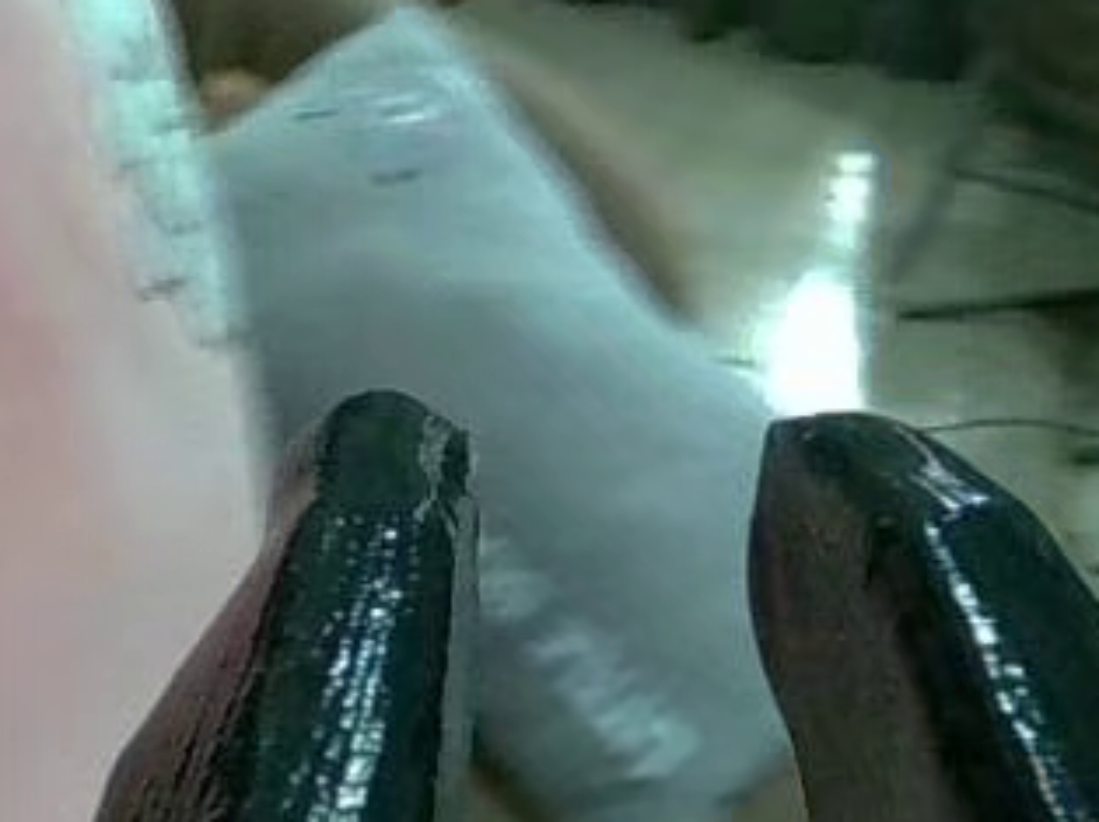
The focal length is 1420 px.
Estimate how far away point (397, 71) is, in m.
0.69
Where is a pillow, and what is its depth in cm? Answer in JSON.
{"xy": [425, 257], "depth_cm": 62.4}
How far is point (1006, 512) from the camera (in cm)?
7.9
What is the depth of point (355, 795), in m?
0.06
